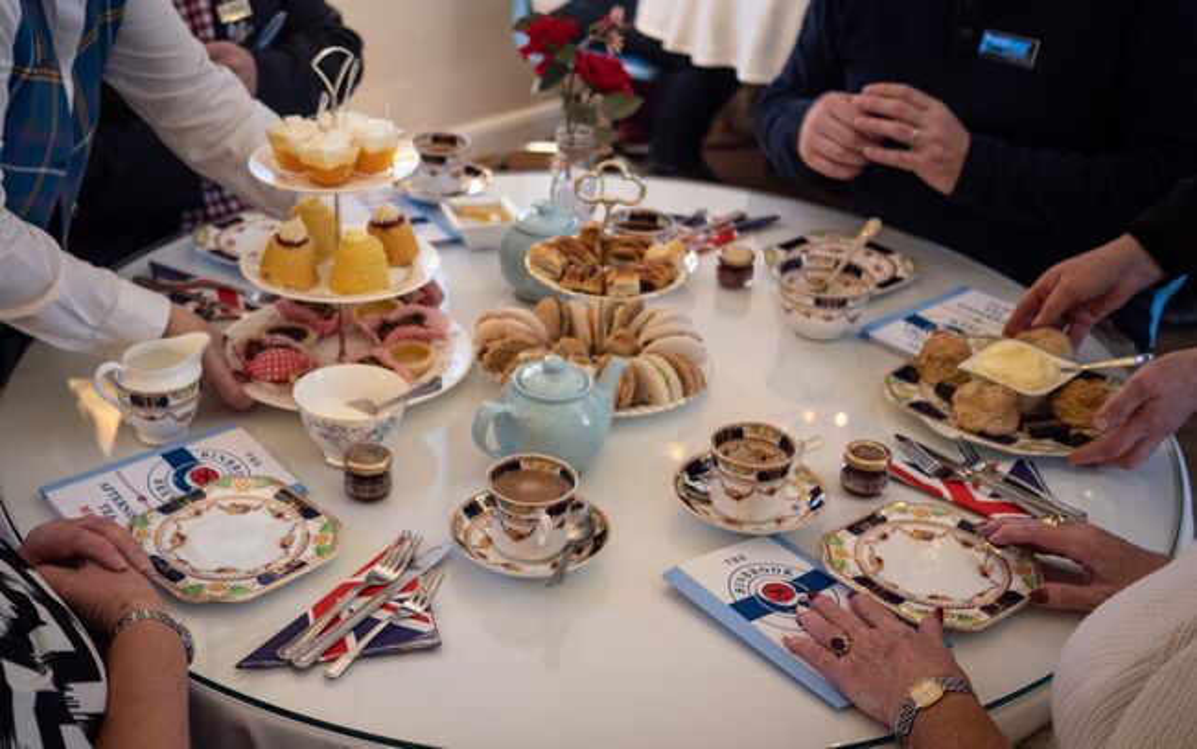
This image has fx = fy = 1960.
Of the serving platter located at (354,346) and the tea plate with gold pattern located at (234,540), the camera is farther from the serving platter.
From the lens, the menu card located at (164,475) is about 1.74 m away.
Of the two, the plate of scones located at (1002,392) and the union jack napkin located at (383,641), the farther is the plate of scones.
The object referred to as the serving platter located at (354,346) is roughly 0.24 m long.
